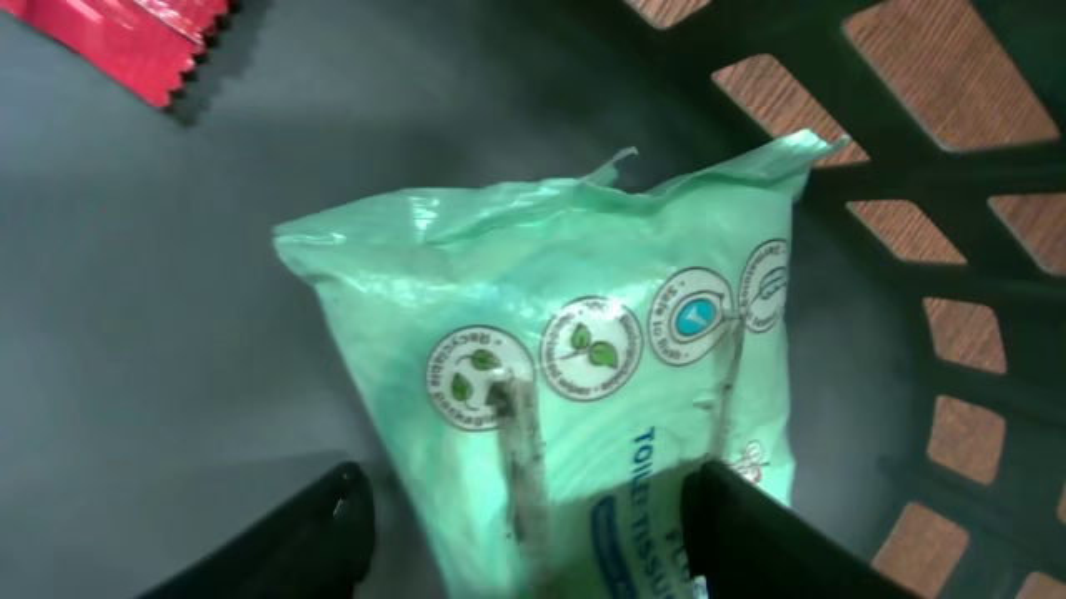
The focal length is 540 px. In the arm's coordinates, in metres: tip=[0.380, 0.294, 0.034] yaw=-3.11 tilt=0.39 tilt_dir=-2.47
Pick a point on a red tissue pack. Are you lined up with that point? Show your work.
Red tissue pack: at (135, 35)
Spot straight below the gripper: (529, 491)
Offset right in the image ~ -0.054 m
Offset up in the image ~ 0.073 m
Image right, in the arm's axes = (cos(yaw), sin(yaw)) = (cos(-3.11), sin(-3.11)) = (-1.000, -0.032)
Image up, in the arm's axes = (-sin(yaw), cos(yaw)) = (0.032, -1.000)
Move = offset right * image right + offset up * image up = -0.054 * (-1.000, -0.032) + 0.073 * (0.032, -1.000) = (0.056, -0.071) m
Target = tip + move = (0.380, 0.294) + (0.056, -0.071) = (0.436, 0.223) m
Length of the move = sqrt(0.056**2 + (-0.071)**2) = 0.090 m
Lined up (within 0.02 m)? 0.090 >= 0.02, so no
